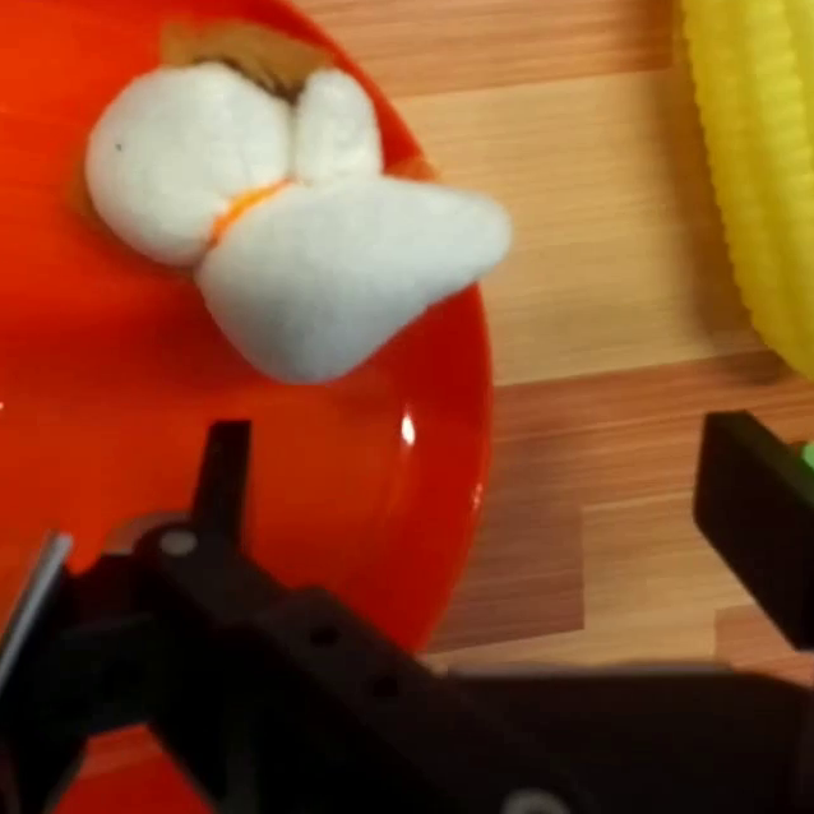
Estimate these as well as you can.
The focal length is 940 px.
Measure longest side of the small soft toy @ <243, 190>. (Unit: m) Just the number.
0.058

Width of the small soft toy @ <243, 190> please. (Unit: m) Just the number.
0.040

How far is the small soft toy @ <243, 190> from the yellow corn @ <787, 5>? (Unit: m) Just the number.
0.092

